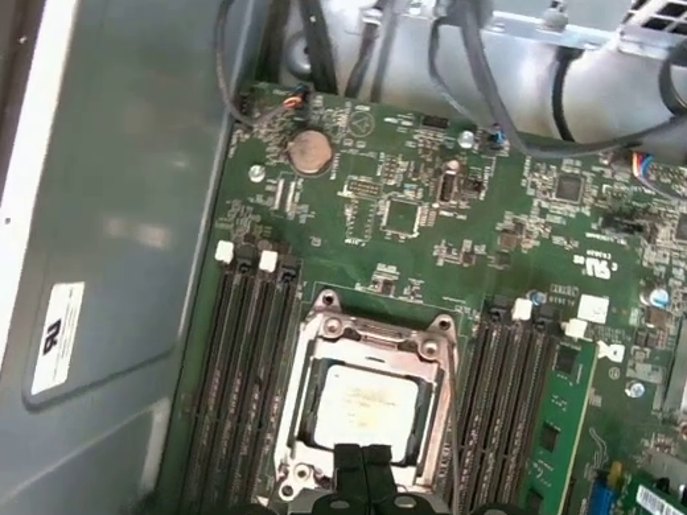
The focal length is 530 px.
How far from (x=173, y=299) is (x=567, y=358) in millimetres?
173

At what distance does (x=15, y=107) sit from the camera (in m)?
0.10

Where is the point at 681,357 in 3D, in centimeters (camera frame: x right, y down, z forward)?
(15.3, 4.5, 23.8)

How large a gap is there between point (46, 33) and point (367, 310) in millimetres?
176

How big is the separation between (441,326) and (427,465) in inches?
2.57

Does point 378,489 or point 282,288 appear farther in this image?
point 282,288

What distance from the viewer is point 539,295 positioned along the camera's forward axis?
0.24m

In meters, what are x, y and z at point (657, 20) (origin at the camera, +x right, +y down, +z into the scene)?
(0.146, -0.110, 0.246)

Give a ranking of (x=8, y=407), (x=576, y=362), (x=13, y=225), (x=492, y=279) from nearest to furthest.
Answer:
1. (x=13, y=225)
2. (x=8, y=407)
3. (x=576, y=362)
4. (x=492, y=279)

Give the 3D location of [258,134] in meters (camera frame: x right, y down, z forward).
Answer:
(-0.041, -0.059, 0.253)

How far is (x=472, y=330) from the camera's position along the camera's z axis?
0.25 m

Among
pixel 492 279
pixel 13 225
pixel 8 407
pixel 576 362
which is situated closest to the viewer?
pixel 13 225

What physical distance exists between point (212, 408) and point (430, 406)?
0.339 feet

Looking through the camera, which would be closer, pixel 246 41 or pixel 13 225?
pixel 13 225

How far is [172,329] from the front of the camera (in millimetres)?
233

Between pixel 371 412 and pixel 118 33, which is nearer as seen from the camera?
pixel 118 33

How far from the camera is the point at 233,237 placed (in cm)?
25.2

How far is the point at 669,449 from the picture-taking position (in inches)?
9.54

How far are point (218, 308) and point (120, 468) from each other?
0.08m

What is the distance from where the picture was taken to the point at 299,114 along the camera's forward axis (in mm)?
252

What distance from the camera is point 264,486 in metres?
0.25

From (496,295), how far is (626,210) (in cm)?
7.3

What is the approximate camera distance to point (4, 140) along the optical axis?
0.340 ft
